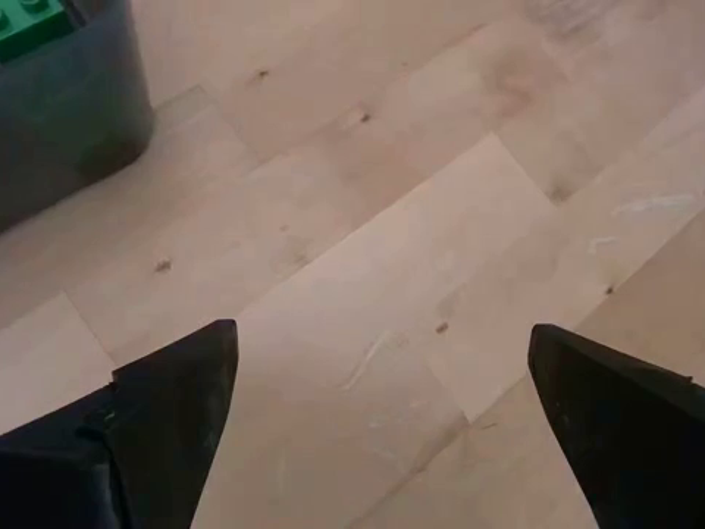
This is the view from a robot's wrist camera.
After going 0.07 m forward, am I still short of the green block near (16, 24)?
yep
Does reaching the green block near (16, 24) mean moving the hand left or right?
Relative to the end effector, the green block near (16, 24) falls on the left.
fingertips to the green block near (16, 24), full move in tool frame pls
Measured from the fingertips in the tool frame, the green block near (16, 24) lies 0.134 m left, 0.082 m up and 0.103 m forward.
